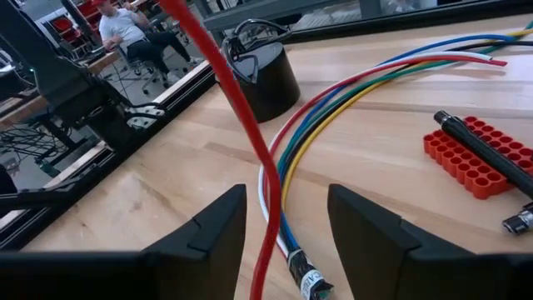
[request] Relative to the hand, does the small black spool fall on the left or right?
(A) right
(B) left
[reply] (B)
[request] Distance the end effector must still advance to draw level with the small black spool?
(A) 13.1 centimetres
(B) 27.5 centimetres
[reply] (B)
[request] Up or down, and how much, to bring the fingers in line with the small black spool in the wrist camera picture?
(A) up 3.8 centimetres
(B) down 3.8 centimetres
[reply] (A)
